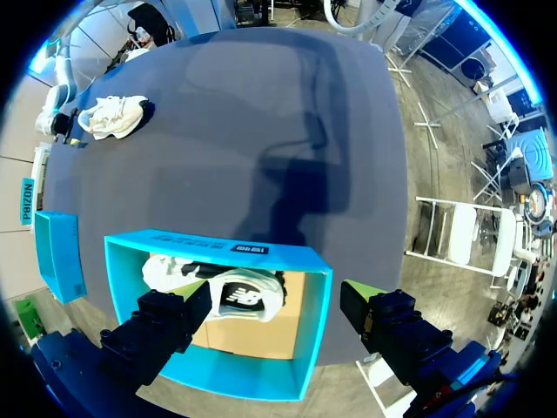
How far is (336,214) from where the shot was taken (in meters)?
0.355

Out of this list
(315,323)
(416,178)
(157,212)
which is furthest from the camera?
(416,178)

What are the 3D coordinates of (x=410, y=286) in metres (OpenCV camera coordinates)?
(1.107, 0.614, 1.146)

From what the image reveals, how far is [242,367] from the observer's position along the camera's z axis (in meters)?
0.306

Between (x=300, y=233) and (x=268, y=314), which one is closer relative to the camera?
(x=268, y=314)

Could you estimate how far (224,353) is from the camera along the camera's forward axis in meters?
0.340

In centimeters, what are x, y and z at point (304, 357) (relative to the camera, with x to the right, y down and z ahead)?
(4.9, 26.1, 25.5)

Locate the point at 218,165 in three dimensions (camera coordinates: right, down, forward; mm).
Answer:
(-119, -96, 353)

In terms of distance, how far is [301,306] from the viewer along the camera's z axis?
0.350 metres

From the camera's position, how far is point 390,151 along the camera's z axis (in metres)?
0.356

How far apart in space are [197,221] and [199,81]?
0.357 m

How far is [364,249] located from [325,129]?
26.8 centimetres

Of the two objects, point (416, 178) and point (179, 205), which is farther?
point (416, 178)

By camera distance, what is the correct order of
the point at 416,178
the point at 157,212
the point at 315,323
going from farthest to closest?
the point at 416,178
the point at 157,212
the point at 315,323

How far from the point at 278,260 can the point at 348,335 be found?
0.320 m

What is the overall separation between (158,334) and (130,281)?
358 millimetres

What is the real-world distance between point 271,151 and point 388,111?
32.7 centimetres

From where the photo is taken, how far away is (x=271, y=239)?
353 mm

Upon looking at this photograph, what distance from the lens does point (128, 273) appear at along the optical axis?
0.268m

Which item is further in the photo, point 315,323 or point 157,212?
point 157,212

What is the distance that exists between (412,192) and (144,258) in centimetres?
160.3

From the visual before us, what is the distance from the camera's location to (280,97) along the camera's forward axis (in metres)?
0.354

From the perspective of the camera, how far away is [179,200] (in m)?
0.352
